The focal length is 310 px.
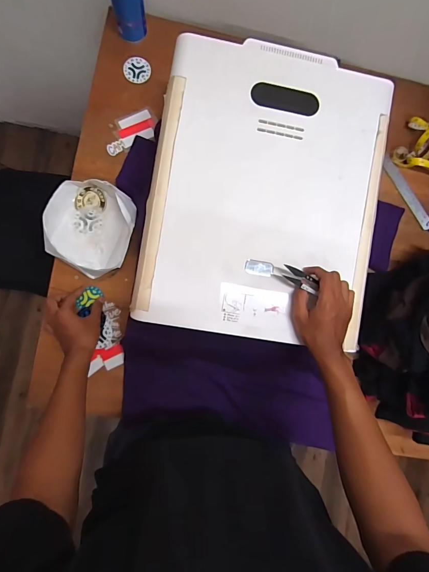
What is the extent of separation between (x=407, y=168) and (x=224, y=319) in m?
0.597

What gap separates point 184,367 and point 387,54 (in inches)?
39.83

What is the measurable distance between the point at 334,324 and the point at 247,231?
21.0 centimetres

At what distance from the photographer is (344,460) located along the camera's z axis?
434 mm

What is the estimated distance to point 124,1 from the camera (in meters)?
0.636

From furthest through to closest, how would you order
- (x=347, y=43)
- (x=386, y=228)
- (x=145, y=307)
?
(x=347, y=43) → (x=386, y=228) → (x=145, y=307)

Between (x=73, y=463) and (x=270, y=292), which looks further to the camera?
(x=270, y=292)

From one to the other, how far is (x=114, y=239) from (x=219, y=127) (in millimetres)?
315

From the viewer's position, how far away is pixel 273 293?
1.782 ft

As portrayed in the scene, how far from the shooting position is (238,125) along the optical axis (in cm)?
54.5

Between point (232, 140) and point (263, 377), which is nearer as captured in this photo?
point (232, 140)

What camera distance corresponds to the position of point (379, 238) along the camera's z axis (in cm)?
74.5

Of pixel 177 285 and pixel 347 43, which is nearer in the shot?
pixel 177 285

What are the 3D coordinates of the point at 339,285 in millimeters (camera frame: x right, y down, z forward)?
(205, -1, 512)

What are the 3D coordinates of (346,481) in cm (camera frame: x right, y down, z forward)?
(18.0, 26.6, 42.5)

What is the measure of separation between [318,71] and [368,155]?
17.6 centimetres

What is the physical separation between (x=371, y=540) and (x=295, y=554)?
16.5cm

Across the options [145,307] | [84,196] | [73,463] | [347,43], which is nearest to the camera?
[73,463]

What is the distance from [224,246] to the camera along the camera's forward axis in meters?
0.537

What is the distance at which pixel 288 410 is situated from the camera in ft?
2.164

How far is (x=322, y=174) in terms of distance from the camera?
56.5cm

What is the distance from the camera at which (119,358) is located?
67.5 centimetres

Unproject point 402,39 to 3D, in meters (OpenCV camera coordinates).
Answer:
(0.505, -0.661, 0.843)
